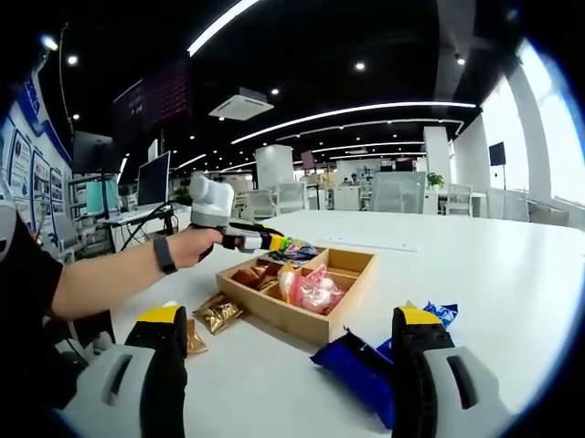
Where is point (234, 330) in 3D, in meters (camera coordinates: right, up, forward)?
(-0.074, -0.144, 0.220)

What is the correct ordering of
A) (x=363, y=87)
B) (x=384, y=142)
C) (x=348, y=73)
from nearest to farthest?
1. (x=348, y=73)
2. (x=363, y=87)
3. (x=384, y=142)

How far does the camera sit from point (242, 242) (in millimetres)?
315

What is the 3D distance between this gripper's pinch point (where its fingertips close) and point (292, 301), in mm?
99

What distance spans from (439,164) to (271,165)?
476.4 cm

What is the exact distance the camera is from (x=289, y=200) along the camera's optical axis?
9.998 ft

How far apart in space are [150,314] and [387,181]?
4.908ft

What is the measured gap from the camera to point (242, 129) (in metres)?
4.744

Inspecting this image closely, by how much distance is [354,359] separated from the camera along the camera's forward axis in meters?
0.122

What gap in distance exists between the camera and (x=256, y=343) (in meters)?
0.197

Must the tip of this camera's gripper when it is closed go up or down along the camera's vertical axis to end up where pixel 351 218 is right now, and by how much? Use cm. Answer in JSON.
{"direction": "up", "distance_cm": 7.5}

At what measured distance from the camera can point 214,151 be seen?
5.107m

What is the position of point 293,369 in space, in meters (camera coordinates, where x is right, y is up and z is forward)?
(0.004, -0.151, 0.156)

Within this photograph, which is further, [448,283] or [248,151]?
[248,151]

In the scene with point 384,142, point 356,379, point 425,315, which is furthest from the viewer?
point 384,142

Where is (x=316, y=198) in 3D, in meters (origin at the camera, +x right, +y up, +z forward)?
(0.550, 0.499, 3.920)

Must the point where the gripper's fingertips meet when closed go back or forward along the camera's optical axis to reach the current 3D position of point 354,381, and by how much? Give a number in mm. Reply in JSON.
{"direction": "back", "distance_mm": 18}

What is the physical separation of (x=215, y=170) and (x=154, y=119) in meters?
5.179

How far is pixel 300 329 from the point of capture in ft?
0.643

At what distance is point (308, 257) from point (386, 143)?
6260 millimetres

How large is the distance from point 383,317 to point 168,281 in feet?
1.398

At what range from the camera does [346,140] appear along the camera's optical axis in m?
5.506

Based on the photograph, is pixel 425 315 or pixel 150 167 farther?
pixel 150 167

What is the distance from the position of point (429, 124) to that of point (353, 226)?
5544mm

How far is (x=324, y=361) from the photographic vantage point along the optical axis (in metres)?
0.143

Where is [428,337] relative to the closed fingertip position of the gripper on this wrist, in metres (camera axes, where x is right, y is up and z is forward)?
(0.054, 0.001, -0.067)
